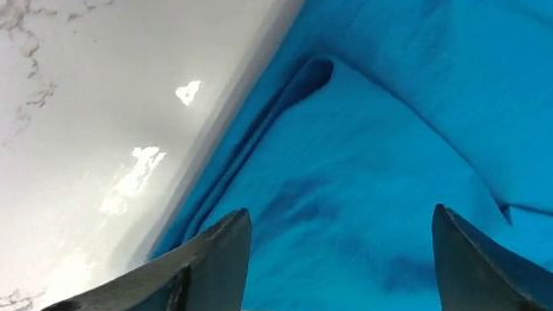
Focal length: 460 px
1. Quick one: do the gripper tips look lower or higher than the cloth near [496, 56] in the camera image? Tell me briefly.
In the camera image, the gripper tips appear lower than the cloth near [496, 56].
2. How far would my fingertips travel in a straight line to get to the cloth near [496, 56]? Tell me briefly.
Around 105 millimeters to the cloth near [496, 56].
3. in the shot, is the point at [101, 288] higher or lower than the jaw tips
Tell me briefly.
In the shot, the point at [101, 288] appears lower than the jaw tips.
